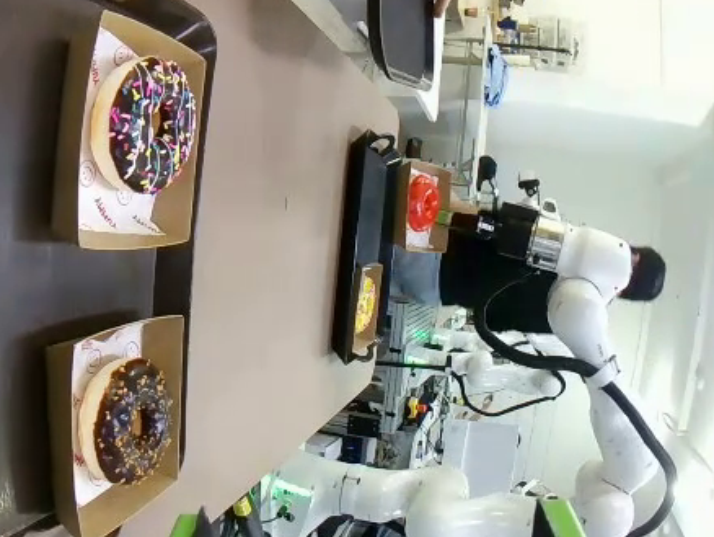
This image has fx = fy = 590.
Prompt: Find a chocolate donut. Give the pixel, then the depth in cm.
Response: (x=132, y=418), 39cm

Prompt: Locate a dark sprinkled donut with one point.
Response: (x=149, y=105)

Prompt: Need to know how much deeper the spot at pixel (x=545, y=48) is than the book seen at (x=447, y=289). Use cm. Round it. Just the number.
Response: Not visible

